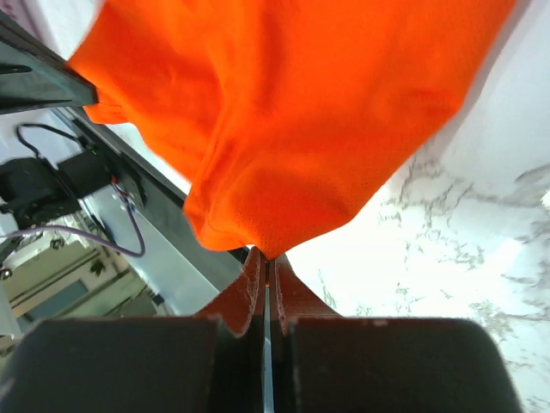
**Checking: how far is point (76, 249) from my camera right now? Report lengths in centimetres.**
Roughly 484.9 centimetres from the viewpoint.

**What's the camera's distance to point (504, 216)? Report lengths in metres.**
0.129 metres.

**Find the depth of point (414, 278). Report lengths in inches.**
Close to 7.2 inches.

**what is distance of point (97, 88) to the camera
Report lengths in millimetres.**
208 millimetres from the camera.

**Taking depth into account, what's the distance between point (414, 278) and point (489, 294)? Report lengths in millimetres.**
Roughly 37 millimetres in a straight line.

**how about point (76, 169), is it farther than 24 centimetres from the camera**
yes

